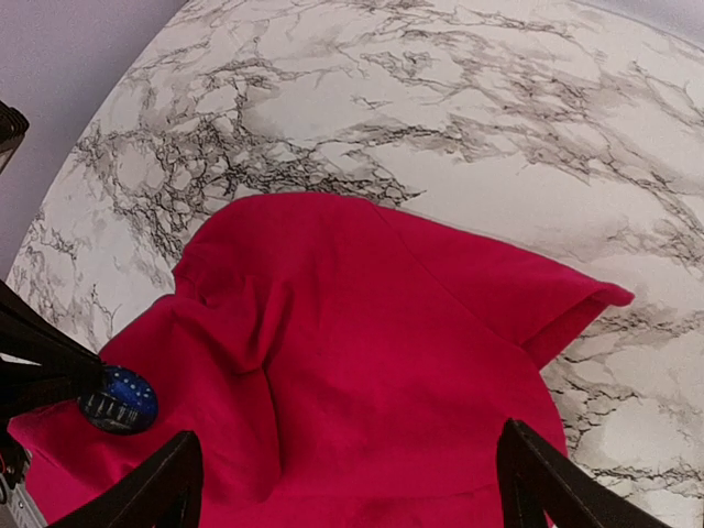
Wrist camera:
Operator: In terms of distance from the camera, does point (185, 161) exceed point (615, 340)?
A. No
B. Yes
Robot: B
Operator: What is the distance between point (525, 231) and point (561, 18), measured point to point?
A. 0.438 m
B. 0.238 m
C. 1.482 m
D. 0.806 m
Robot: B
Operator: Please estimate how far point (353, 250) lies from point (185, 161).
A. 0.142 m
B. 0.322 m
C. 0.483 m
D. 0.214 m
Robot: D
